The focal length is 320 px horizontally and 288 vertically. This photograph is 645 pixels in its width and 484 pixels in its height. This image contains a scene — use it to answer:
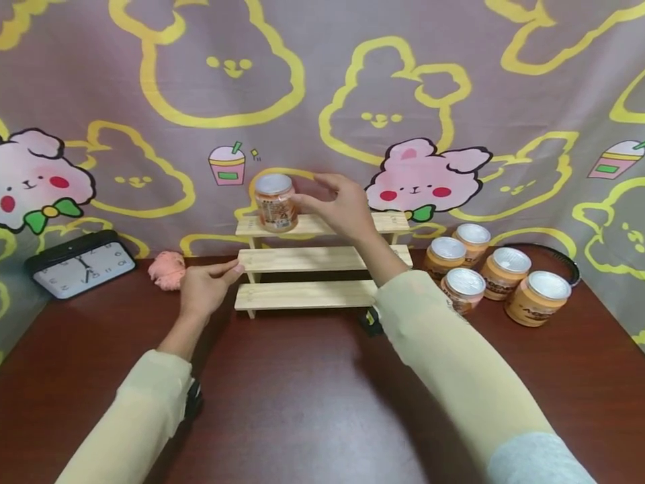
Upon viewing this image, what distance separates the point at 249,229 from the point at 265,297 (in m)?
0.13

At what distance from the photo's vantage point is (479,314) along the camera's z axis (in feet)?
1.87

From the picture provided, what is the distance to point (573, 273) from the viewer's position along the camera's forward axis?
0.60 meters

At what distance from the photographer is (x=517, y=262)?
51.2 cm

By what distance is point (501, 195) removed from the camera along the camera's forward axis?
53.7 centimetres

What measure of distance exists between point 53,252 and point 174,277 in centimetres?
19.9

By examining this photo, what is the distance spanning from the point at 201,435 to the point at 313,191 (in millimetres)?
421

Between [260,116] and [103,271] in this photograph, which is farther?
[103,271]

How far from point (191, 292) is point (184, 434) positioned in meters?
0.21

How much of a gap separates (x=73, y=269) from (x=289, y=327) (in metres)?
0.41

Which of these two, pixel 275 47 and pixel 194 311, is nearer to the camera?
pixel 275 47

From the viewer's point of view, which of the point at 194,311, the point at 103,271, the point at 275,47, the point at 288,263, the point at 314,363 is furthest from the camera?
the point at 103,271

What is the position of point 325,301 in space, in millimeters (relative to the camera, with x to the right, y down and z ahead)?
(5, 113, 541)

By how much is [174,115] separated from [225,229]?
0.823 ft

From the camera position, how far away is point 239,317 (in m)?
0.55

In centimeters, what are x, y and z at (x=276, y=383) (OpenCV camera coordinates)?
(-6.8, 22.9, 46.4)

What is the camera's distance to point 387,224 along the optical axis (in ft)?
1.81

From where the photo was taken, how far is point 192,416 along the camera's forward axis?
439mm

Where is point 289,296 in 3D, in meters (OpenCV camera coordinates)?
(-0.056, 0.104, 0.540)

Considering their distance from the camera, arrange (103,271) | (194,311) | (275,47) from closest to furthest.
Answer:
(275,47)
(194,311)
(103,271)

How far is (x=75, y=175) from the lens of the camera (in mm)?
504

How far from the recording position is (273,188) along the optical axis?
19.41 inches

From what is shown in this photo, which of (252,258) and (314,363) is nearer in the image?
(314,363)
